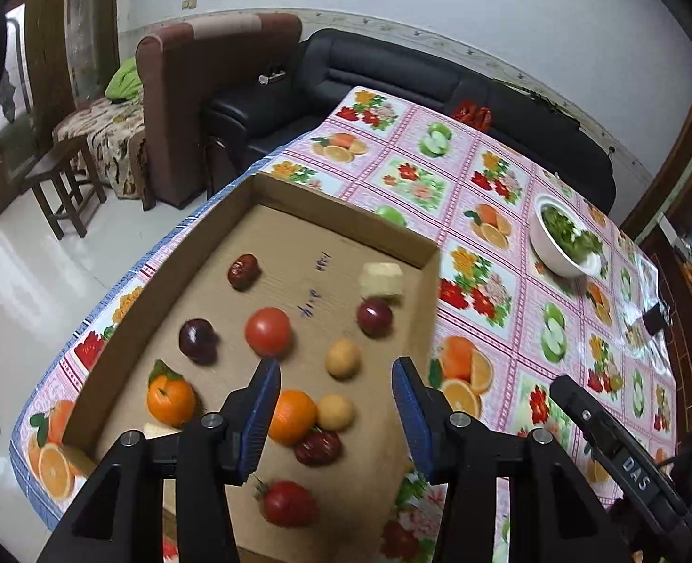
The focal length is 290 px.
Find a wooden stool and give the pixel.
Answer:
(63, 188)

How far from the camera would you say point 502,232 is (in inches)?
14.52

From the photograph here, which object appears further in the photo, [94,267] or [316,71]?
[316,71]

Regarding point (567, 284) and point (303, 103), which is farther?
point (303, 103)

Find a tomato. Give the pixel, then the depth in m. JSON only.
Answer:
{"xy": [269, 332], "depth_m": 0.188}

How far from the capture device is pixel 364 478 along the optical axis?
0.546 ft

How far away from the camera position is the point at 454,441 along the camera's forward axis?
69mm

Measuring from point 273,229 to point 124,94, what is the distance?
2248mm

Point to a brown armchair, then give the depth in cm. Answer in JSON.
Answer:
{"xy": [185, 98], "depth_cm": 89.4}

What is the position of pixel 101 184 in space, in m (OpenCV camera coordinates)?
(-1.531, -0.631, 1.272)

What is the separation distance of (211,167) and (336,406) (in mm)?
1379

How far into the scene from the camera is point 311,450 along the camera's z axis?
0.16 m

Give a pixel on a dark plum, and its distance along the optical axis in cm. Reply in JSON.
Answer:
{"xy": [197, 338], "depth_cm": 17.7}

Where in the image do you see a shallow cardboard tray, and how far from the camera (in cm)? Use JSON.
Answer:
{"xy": [341, 207], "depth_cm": 27.2}

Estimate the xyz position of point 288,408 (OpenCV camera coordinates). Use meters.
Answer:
(-0.033, 0.074, 0.156)

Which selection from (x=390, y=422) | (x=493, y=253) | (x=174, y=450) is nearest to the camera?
(x=174, y=450)

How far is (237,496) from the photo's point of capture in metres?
0.14

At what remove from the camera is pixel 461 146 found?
1.392ft

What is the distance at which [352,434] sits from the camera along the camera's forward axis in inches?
7.26

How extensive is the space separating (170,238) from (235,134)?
100.5 cm

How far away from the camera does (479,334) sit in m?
0.26

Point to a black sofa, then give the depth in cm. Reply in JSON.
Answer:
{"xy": [397, 75], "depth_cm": 112.6}

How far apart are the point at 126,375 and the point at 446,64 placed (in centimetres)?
161.3
